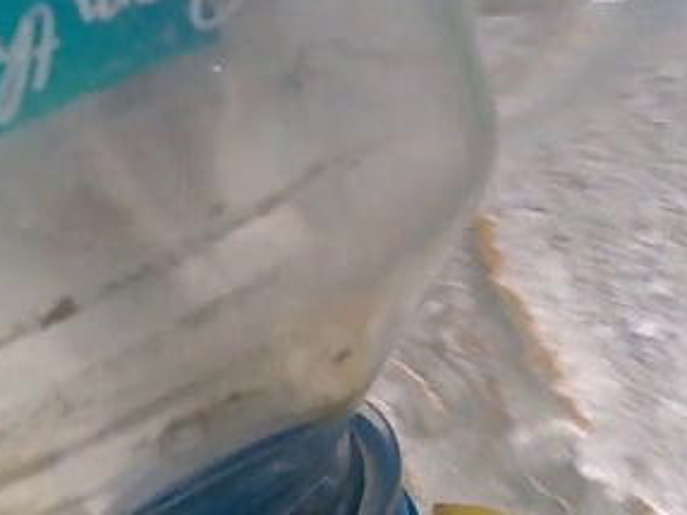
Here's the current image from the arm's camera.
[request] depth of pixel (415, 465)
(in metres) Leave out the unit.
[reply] 0.163
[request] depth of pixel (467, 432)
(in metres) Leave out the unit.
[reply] 0.166
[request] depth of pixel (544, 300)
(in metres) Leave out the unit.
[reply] 0.166
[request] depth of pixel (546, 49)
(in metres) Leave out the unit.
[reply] 0.157
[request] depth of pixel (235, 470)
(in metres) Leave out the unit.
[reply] 0.067
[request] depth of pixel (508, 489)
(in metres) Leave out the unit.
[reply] 0.171
